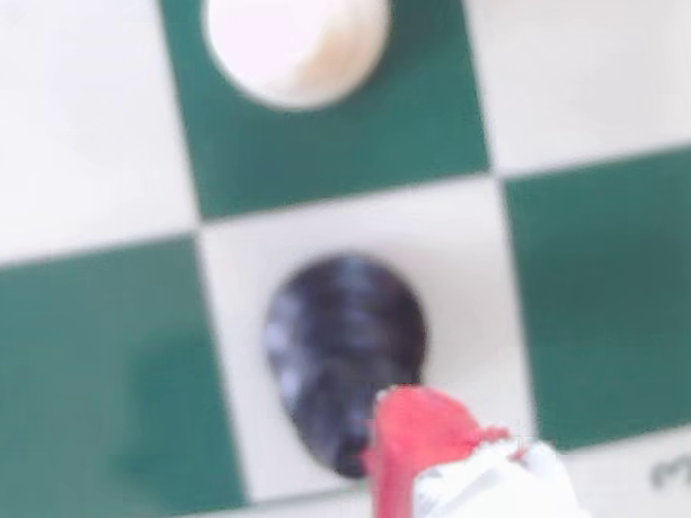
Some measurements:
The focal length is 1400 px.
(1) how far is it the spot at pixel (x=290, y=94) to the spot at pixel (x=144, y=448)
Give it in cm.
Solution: 5.2 centimetres.
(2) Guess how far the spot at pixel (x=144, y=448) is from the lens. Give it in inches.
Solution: 7.0 inches.
